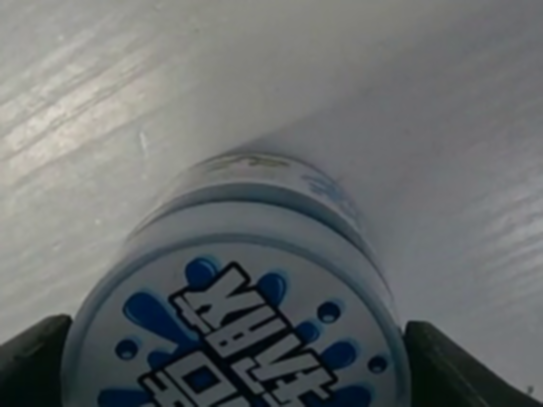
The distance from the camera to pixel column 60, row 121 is 19 cm.
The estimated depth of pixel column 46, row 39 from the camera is 19 cm.
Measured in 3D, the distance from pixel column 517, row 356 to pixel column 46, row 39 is 15 cm.
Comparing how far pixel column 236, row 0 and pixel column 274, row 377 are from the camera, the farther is pixel column 236, row 0.
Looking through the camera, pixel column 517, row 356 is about 20 cm away.
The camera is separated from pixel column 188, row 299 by 12 cm.
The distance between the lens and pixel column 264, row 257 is 12 cm.
